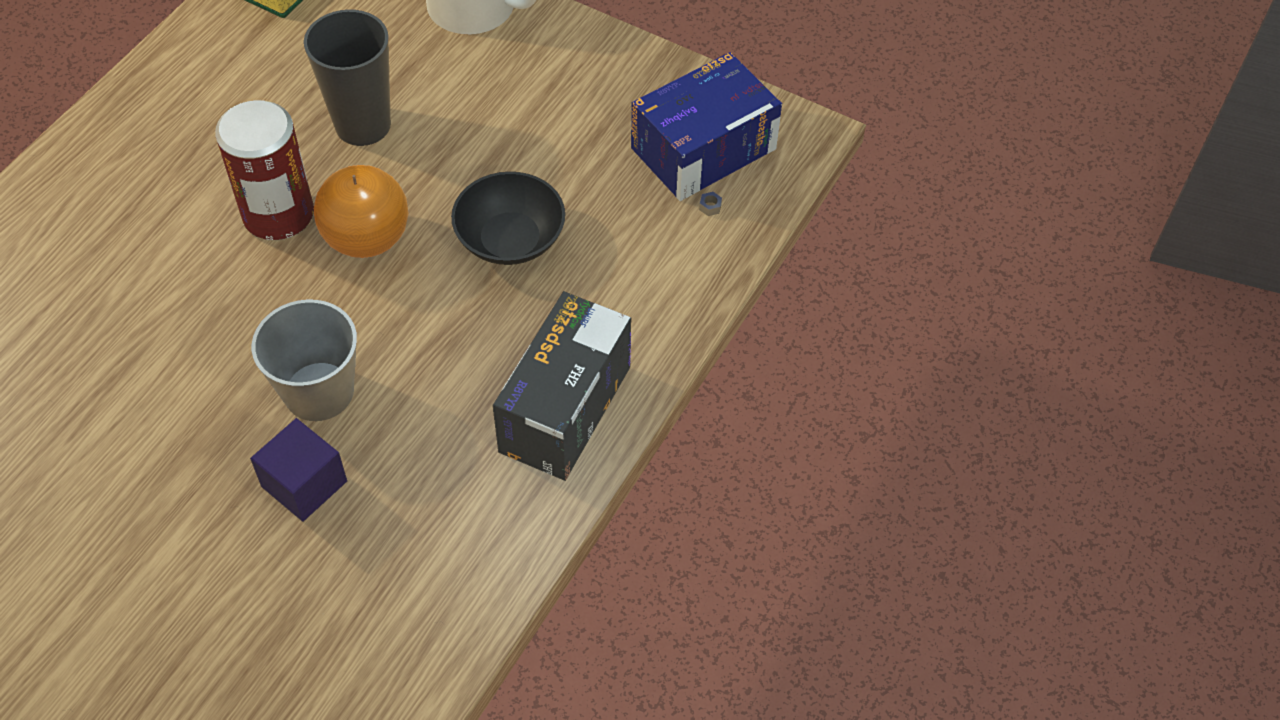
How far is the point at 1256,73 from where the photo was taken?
86.36 inches

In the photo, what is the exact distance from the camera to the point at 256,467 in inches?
48.23

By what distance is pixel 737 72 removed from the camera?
1438 mm

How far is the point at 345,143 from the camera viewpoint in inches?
57.80

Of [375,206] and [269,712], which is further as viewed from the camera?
[375,206]

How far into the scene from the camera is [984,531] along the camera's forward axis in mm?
2288

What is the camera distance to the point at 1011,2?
114.68 inches

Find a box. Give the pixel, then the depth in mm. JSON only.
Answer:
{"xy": [563, 385], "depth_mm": 1229}

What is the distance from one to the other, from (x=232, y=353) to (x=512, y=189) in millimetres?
293

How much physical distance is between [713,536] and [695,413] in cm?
21.5

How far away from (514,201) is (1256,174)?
1415mm

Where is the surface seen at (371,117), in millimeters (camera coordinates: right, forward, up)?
(-251, 1434, 227)

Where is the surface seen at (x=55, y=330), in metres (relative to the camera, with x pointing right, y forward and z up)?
(-0.512, 1.343, 0.026)

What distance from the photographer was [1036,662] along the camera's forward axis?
7.132 ft

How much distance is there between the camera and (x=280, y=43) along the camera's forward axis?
1540mm

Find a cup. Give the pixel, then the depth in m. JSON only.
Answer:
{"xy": [308, 356], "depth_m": 1.315}

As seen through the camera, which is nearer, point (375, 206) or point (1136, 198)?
point (375, 206)

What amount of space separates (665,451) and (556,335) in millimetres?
1117

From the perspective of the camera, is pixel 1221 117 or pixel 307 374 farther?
pixel 1221 117
